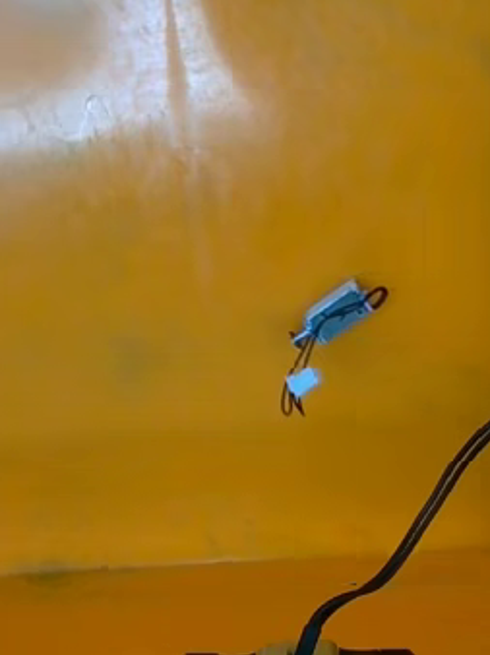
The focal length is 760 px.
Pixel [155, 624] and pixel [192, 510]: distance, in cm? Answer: 4.0
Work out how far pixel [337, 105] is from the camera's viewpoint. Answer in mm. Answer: 233
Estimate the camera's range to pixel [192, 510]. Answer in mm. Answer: 280
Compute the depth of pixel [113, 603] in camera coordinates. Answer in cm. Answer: 27.7
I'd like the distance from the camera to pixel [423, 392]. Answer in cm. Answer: 25.6
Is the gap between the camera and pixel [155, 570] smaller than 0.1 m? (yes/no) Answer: no
